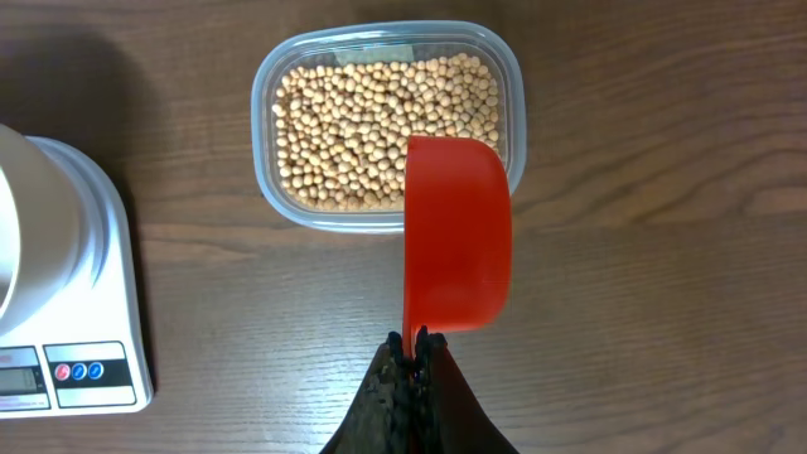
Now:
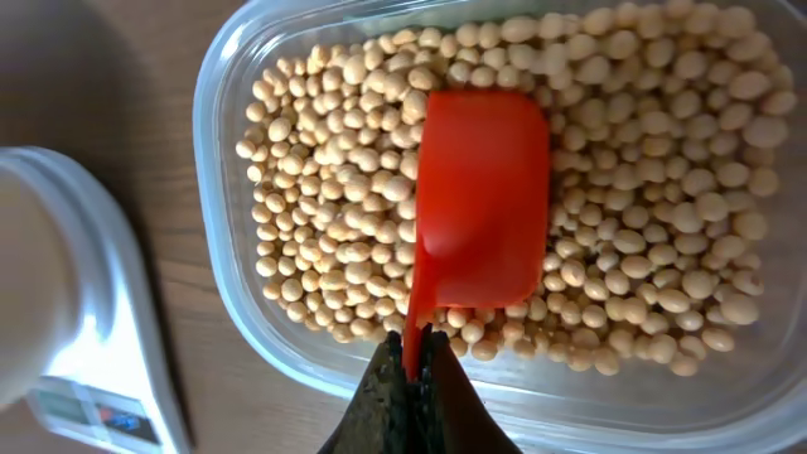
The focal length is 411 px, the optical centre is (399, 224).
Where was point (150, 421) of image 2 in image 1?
[125, 361]
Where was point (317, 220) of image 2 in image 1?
[321, 144]
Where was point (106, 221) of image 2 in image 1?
[107, 189]
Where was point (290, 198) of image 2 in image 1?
[301, 136]
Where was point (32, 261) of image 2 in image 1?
[67, 202]
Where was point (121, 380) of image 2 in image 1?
[95, 328]
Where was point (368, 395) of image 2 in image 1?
on the gripper
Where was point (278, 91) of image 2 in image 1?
[293, 83]
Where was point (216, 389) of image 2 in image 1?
[185, 327]
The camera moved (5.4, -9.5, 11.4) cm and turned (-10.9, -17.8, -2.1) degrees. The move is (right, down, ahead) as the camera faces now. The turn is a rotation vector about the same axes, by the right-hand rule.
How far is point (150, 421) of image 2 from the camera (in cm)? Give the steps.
Same point in image 1: (125, 361)
Lens distortion: small
With the camera's turn undone = (125, 361) rotated by (10.9, 17.8, 2.1) degrees = (286, 259)
Disparity in y = 259 - 421 = -162 px
Pixels from centre = 259 - 224 = 35 px
Depth = (focal length * move down - pixels from centre * move ahead) / disparity = (411 * (-9.5) - 35 * 11.4) / (-162) = (-3904.5 - 399) / (-162) = -4303.5 / (-162) = 26.6 cm
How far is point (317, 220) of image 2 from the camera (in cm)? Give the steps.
Same point in image 1: (321, 144)
Lens distortion: small
With the camera's turn undone = (321, 144) rotated by (10.9, 17.8, 2.1) degrees = (454, 59)
Disparity in y = 59 - 220 = -161 px
Pixels from centre = 59 - 224 = -165 px
Depth = (focal length * move down - pixels from centre * move ahead) / disparity = (411 * (-9.5) - (-165) * 11.4) / (-161) = (-3904.5 - (-1881)) / (-161) = -2023.5 / (-161) = 12.6 cm
